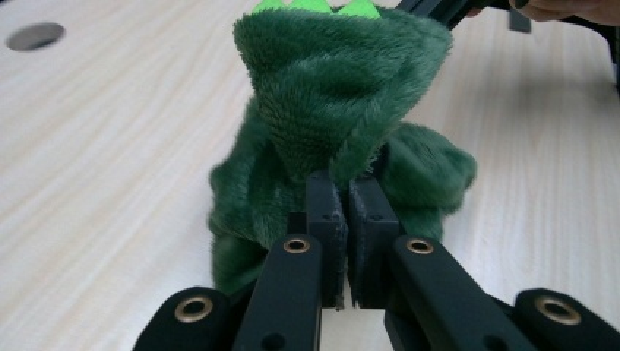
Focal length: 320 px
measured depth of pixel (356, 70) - 9.5 centimetres
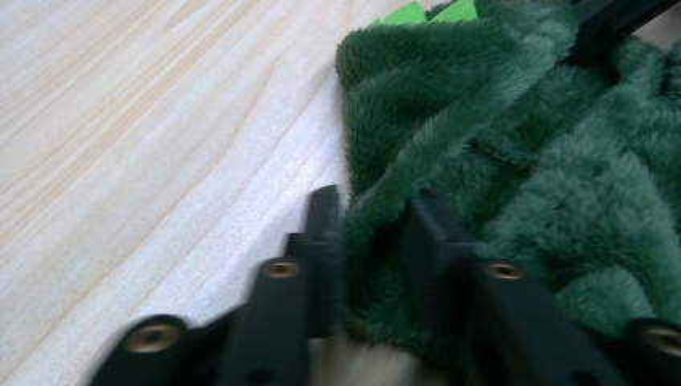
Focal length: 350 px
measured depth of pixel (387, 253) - 9.4 centimetres
